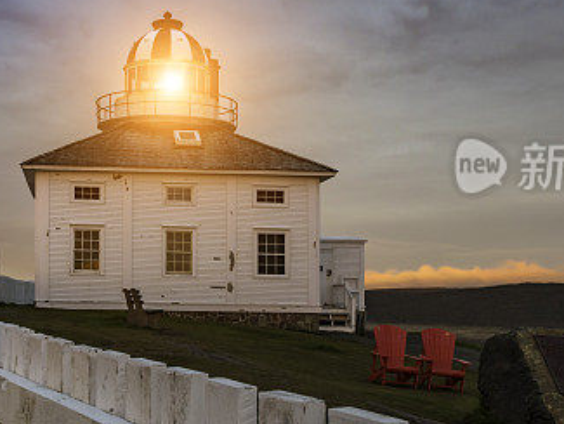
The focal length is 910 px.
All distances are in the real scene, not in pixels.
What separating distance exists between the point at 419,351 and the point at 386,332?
27.6 feet

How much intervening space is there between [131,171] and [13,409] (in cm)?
2789

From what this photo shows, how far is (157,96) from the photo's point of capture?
36150 mm

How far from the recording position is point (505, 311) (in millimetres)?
51014

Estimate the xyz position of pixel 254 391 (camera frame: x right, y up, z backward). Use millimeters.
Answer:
(-65, -390, -2009)

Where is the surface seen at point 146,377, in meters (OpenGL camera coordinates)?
(-0.37, -0.45, -2.44)

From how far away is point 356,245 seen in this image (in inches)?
1410

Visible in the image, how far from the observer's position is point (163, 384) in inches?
93.1

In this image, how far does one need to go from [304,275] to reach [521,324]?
14.6 m

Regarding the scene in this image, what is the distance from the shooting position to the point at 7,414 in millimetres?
3178

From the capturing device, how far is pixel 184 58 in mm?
37659

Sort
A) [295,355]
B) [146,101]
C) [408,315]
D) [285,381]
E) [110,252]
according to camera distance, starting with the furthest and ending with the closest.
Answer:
1. [408,315]
2. [146,101]
3. [110,252]
4. [295,355]
5. [285,381]

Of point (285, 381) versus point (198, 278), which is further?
point (198, 278)

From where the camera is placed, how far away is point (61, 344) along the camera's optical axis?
3.04 m

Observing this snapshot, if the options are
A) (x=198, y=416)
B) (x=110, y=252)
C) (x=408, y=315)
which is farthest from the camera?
(x=408, y=315)

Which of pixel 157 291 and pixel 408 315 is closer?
pixel 157 291

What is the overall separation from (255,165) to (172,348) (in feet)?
44.1

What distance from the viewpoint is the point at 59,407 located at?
273 cm

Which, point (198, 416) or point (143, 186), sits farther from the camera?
point (143, 186)

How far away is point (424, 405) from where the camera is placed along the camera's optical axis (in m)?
13.6

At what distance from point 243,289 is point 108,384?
95.2 ft

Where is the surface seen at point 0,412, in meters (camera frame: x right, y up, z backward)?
(-1.03, -0.74, -3.25)

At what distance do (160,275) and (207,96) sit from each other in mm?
9417
